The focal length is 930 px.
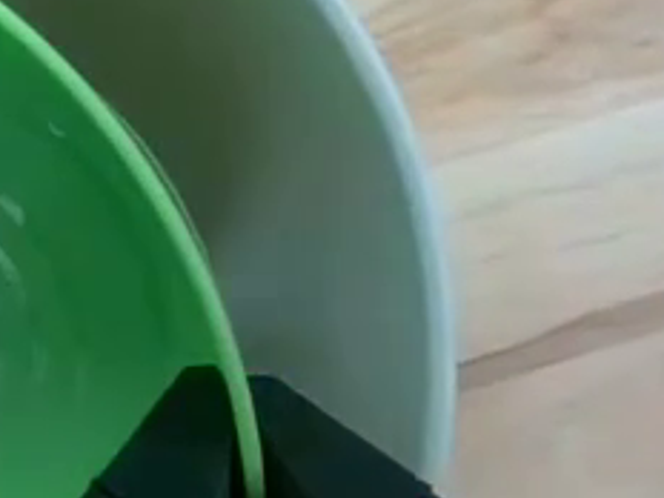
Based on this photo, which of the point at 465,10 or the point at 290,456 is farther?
the point at 465,10

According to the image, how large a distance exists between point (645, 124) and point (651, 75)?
10mm

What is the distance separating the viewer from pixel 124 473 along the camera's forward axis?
0.252ft

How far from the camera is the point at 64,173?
0.415 ft

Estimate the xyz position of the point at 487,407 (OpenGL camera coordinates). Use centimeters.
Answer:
(3.0, -3.2, -19.4)

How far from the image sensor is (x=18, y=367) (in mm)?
135

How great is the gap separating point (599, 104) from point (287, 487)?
14.6cm

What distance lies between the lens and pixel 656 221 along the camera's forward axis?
0.204 meters

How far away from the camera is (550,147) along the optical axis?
0.662 feet

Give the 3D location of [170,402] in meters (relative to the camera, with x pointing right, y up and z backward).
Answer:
(-0.017, -0.016, -0.095)

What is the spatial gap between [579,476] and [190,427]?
0.418 ft

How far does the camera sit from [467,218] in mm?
197

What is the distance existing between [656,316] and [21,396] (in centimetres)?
13.0

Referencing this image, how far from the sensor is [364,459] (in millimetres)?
84

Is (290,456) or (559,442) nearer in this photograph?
(290,456)

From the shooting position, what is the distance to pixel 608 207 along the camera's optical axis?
0.203m
